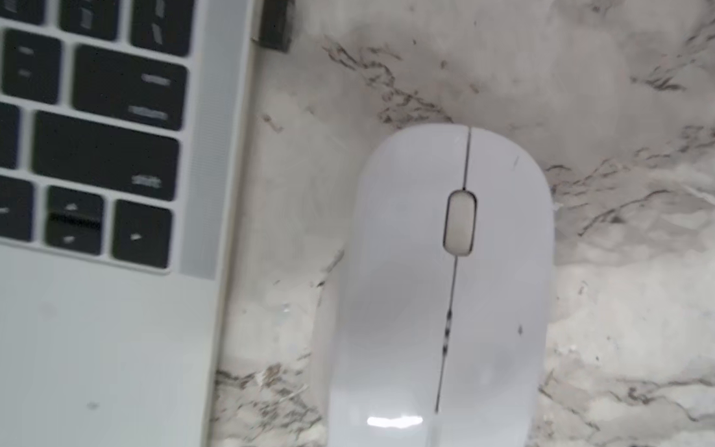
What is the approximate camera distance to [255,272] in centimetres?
14.3

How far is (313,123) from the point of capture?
13.4 cm

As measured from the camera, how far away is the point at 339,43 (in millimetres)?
130

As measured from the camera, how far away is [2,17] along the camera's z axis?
0.14 m

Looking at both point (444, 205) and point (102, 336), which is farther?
point (102, 336)

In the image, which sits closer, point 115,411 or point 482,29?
point 482,29

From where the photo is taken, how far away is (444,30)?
0.12 meters

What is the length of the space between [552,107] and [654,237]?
2.00 inches

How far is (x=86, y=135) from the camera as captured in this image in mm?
136

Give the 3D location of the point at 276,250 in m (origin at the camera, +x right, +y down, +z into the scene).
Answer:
(-0.023, 0.008, 0.141)

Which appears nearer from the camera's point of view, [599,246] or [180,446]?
[599,246]

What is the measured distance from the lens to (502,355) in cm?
10.9

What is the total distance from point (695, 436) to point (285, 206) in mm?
154

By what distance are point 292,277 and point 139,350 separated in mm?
49

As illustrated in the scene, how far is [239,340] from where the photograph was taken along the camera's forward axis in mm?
147

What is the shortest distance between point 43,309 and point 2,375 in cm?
2.4

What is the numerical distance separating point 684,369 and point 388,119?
0.12 metres

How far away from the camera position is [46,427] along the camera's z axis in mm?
152

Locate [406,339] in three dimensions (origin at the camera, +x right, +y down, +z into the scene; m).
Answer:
(0.013, 0.028, 0.111)

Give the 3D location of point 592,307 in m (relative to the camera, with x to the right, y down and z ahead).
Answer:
(0.076, 0.025, 0.129)

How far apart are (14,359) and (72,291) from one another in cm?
2.7
